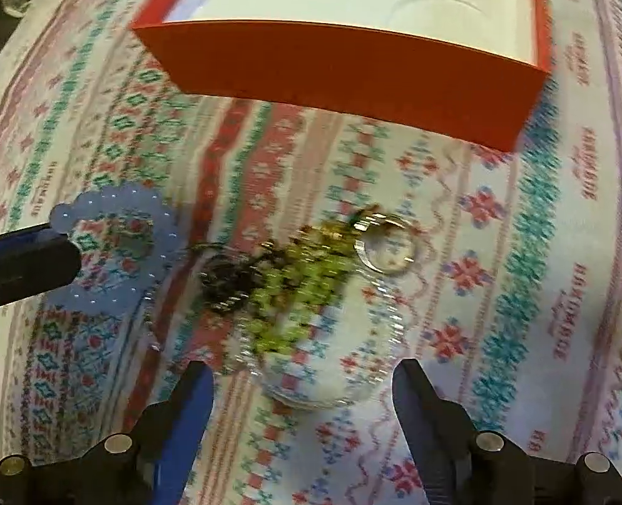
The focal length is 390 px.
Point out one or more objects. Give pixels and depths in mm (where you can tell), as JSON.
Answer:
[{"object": "empty red box", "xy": [353, 67], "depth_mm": 137}, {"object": "pale blue bead bracelet", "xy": [114, 259]}]

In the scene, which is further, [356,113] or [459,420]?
[356,113]

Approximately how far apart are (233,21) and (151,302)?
128 millimetres

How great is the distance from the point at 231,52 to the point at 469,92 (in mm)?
99

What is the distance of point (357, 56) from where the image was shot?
5.10 inches

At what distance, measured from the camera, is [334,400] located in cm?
14.2

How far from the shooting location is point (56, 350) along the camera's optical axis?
172 millimetres

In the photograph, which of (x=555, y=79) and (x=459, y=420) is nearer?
(x=459, y=420)

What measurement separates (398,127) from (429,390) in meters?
0.115

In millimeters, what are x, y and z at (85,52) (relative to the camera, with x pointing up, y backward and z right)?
(156, -230, -171)

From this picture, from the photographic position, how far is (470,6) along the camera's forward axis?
13.6cm

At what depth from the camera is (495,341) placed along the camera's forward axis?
0.444 feet

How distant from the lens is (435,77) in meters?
0.126

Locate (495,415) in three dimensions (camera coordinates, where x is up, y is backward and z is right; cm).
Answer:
(-6.2, -12.7, 7.2)

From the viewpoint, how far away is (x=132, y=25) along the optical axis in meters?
0.144

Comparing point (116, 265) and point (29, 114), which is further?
point (29, 114)

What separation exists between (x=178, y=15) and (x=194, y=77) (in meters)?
0.036

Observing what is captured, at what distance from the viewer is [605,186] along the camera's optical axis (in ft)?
0.438
